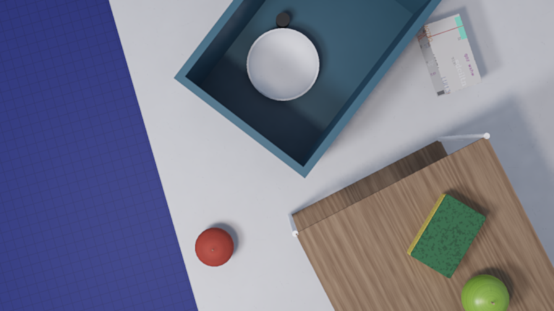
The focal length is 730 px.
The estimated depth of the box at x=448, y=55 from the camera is 1.3 metres.
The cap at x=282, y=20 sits 1.3 metres from the camera.
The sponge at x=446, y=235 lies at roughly 1.0 metres from the camera.
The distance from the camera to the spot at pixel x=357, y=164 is 1.4 metres.
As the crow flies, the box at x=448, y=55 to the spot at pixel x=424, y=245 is 0.4 metres.
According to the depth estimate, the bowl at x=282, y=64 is 1.4 metres from the camera.
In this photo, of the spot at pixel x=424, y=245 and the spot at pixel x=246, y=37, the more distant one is the spot at pixel x=246, y=37.
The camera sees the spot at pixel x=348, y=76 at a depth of 1.4 metres.
